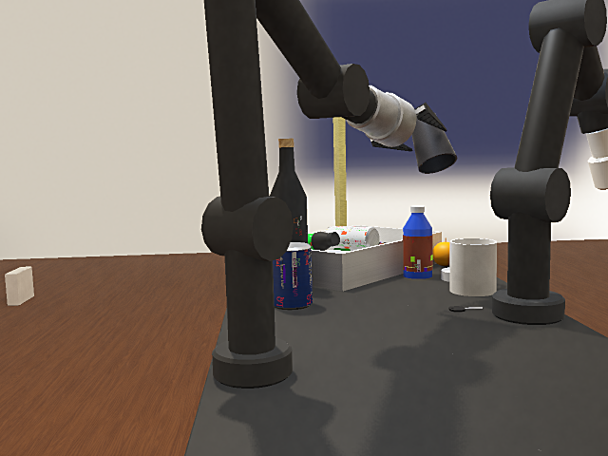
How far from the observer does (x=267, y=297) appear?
0.717 m

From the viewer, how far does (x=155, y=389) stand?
2392mm

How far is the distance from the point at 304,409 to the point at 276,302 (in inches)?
16.62

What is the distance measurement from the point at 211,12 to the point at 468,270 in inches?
26.86

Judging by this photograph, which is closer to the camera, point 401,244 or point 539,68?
point 539,68

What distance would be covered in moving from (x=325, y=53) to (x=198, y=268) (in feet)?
14.019

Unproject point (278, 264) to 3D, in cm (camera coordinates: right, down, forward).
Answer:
(-4.4, 6.4, 104.2)

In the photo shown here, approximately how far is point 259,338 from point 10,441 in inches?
65.76

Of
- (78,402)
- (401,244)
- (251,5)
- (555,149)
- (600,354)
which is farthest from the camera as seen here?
(78,402)

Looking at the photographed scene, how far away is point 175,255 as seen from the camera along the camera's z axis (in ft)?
18.543

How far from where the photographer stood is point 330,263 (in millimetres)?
1195

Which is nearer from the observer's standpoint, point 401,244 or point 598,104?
point 598,104

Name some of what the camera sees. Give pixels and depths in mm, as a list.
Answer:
- mug (473, 267): 1106 mm

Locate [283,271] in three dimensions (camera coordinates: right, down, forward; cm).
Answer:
(-3.5, 7.5, 103.9)

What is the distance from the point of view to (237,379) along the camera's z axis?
27.51 inches

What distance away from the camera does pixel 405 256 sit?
1.289 m

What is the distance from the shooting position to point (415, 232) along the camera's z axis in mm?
1264

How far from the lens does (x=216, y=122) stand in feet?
2.265
